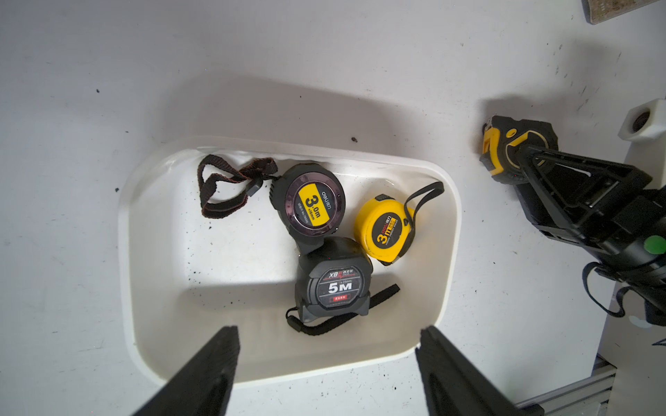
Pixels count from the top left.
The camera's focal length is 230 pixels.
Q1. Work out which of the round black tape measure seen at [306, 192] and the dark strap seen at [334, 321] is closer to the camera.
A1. round black tape measure

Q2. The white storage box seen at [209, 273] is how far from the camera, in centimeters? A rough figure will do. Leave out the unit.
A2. 21

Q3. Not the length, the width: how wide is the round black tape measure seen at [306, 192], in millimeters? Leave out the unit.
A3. 55

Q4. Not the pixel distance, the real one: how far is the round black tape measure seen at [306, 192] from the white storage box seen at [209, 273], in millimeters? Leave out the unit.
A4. 115

